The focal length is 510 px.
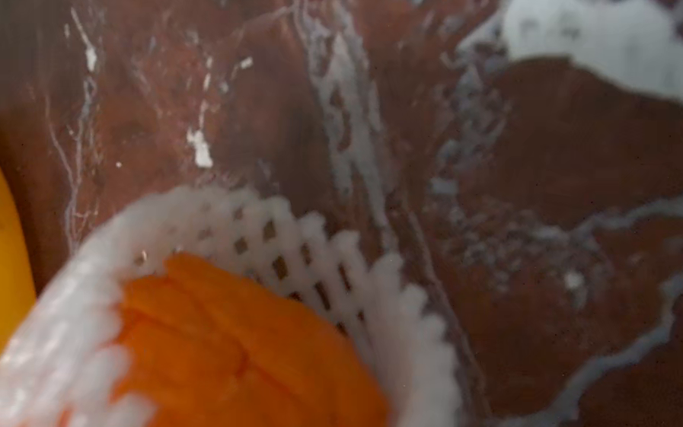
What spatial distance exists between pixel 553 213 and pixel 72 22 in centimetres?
11.8

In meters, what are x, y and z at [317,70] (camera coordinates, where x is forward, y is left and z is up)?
(0.099, 0.005, 0.023)

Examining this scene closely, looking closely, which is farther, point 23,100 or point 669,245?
point 23,100

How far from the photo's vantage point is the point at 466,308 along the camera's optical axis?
0.297 ft

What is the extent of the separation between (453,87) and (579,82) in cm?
1.7

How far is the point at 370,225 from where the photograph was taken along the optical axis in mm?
97

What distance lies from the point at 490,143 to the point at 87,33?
3.93 inches

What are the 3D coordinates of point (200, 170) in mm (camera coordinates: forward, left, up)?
(115, 32, 9)

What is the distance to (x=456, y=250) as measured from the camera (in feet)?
0.296

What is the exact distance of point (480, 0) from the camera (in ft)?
0.280

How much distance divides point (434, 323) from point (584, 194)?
1.13 inches

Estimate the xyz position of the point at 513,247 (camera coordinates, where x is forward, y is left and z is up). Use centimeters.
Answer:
(8.6, -2.6, -0.6)

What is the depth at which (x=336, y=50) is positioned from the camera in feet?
0.317

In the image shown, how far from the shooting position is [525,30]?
3.27 inches

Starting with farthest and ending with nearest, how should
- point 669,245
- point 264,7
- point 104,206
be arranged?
point 104,206 > point 264,7 > point 669,245

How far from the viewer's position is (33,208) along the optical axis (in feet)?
0.493

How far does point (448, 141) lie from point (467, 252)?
0.017m

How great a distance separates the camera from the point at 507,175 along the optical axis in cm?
8.6

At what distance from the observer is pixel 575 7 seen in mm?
80

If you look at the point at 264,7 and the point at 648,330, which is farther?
the point at 264,7

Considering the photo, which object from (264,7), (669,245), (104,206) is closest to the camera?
(669,245)

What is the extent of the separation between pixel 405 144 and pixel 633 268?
37 millimetres
